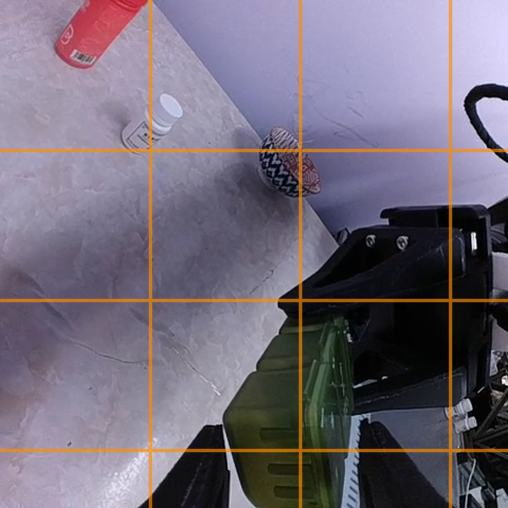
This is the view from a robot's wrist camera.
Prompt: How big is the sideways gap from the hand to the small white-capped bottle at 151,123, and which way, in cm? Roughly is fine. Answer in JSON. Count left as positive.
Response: {"left_cm": 12}

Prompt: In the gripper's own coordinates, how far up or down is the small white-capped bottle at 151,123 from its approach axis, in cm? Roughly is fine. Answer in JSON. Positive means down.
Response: {"down_cm": -6}

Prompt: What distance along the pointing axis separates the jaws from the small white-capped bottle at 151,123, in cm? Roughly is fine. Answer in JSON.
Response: {"value_cm": 27}

